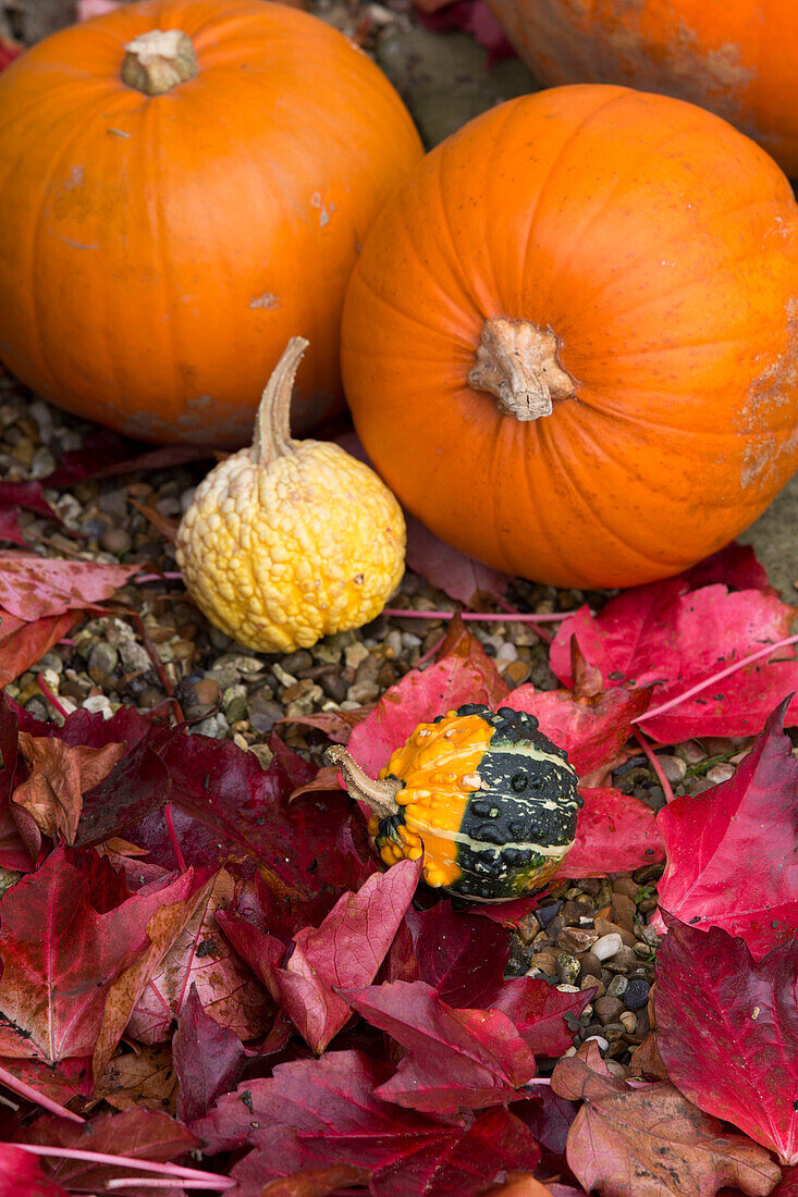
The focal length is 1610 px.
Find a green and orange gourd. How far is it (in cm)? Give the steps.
Position in the image: (474, 803)
Endpoints: (344, 779), (574, 821)
Apparent size = sqrt((574 - 344)^2 + (821 - 779)^2) = 234 px
Real size: about 8.6 cm
Distance = focal length * real size / apparent size = 1610 * 8.6 / 234 = 59.2 cm
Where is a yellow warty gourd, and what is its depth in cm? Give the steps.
Position in the image: (290, 533)
Endpoints: (290, 342), (290, 650)
Apparent size = 650 - 342 = 308 px
Real size: about 13.3 cm
Distance = focal length * real size / apparent size = 1610 * 13.3 / 308 = 69.5 cm
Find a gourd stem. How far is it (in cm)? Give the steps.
Position in the image: (278, 407)
Endpoints: (264, 465), (295, 336)
Apparent size = sqrt((295 - 264)^2 + (465 - 336)^2) = 133 px
Real size: about 5.7 cm
Distance = focal length * real size / apparent size = 1610 * 5.7 / 133 = 69.0 cm
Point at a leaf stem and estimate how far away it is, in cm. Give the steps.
Position in the image: (131, 1162)
Endpoints: (11, 1144), (234, 1182)
Apparent size = sqrt((234 - 11)^2 + (1182 - 1144)^2) = 226 px
Real size: about 7.3 cm
Distance = focal length * real size / apparent size = 1610 * 7.3 / 226 = 52.0 cm
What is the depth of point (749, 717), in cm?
67.2
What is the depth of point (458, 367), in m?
0.698
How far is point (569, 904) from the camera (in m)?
0.643
